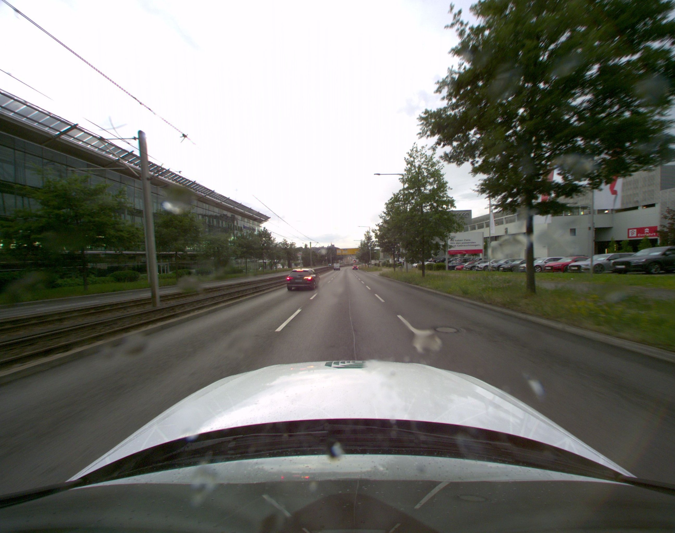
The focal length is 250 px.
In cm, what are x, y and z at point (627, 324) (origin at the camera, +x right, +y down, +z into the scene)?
(568, 117, 503)

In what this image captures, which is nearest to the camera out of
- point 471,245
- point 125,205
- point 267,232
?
point 125,205

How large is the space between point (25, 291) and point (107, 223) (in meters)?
10.8

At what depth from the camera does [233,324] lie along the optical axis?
6.70 m

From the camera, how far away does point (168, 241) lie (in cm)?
3302

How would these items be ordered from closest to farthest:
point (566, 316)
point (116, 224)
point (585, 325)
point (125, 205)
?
1. point (585, 325)
2. point (566, 316)
3. point (116, 224)
4. point (125, 205)

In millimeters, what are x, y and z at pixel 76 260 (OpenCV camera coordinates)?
(-22082, -345, 20980)

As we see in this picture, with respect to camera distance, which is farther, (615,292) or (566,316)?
(615,292)

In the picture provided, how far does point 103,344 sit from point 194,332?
1.57 meters

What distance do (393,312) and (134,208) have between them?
27078 millimetres

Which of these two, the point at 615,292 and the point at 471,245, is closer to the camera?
the point at 615,292

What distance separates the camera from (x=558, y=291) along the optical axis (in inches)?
351

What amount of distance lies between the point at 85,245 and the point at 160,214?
13009mm

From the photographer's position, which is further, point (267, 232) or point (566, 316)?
point (267, 232)

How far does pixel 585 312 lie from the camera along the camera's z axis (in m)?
6.19

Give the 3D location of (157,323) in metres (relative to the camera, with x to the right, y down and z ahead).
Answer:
(-5.51, 1.73, 7.55)

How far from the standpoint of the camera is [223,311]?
28.9 ft

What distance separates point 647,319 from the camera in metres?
4.89

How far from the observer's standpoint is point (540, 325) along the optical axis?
612 cm

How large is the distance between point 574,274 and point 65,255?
3742 cm

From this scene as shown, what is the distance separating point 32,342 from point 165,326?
2.68 metres

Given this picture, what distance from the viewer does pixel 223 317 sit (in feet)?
25.5

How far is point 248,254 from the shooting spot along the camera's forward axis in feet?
180
